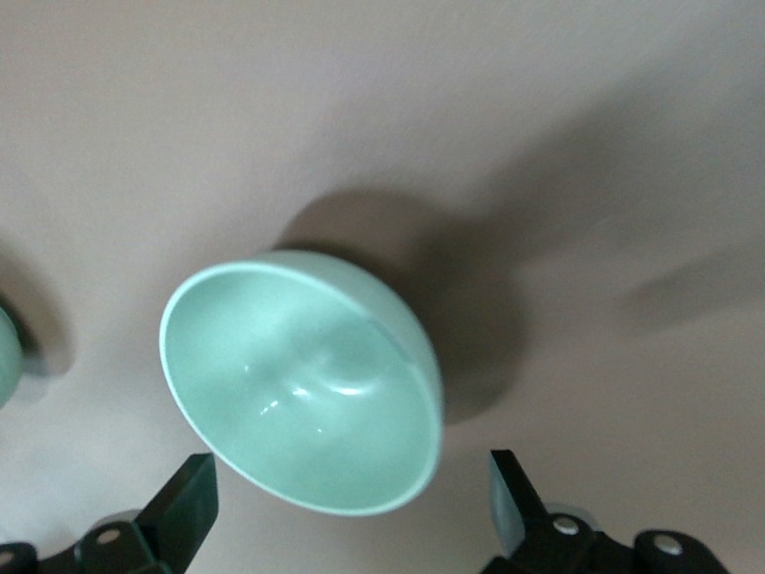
### Vertical offset of the green bowl at column 301, row 367 w.r.t. gripper axis, end-effector frame. Report lengths in centimeters. Tell me briefly.
Target offset 1.1 centimeters up.

### Left/right offset of the green bowl at column 301, row 367 with respect to the end effector? Report lengths in centimeters. Reply in plain English.
Roughly 3.1 centimeters to the left for the green bowl at column 301, row 367.

### Along the direction of approach, how far does the green bowl at column 301, row 367 lie ahead of the tips? Report lengths in centimeters. Tell me briefly.
I'd say 7.6 centimeters.

